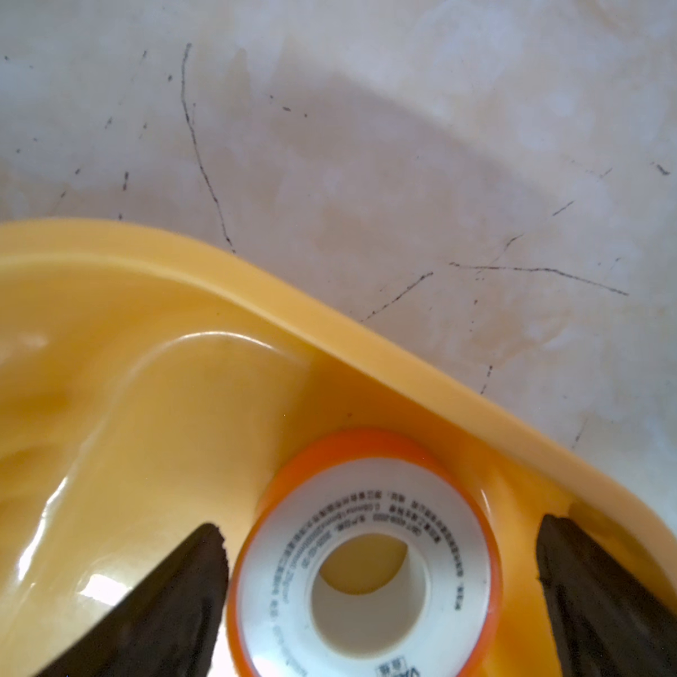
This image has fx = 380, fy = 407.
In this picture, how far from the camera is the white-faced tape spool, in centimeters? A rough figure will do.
About 10cm
